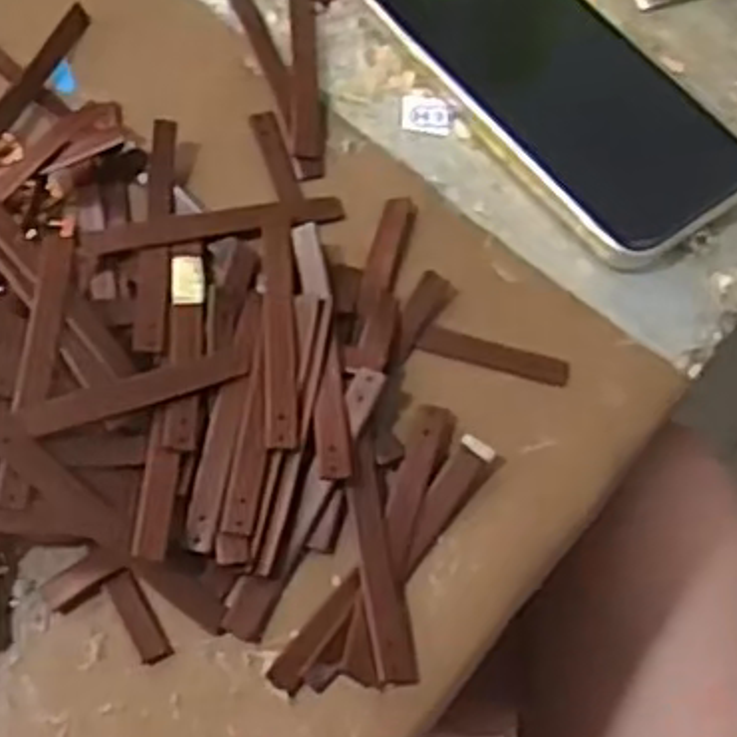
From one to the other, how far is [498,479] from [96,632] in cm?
14.0

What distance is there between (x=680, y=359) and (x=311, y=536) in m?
0.149

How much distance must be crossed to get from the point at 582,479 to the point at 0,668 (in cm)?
19.6

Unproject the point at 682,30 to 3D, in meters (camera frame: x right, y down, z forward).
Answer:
(0.125, -0.138, 0.484)

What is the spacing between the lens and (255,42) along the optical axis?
1.437ft

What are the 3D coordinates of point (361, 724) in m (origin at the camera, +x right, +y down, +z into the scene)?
(-0.003, 0.105, 0.331)

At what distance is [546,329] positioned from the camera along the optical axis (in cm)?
40.4

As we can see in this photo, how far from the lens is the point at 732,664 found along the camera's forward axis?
52.7 cm

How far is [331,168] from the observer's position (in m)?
0.422

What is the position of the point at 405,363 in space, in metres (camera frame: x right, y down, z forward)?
(0.011, -0.002, 0.388)

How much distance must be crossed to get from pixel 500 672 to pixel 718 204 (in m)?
0.264

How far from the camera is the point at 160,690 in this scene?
32.6cm

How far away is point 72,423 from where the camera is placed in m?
0.330

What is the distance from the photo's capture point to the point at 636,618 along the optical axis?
1.767 feet

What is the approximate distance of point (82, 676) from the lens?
1.060 ft

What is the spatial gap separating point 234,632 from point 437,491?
80 millimetres

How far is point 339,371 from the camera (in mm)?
368
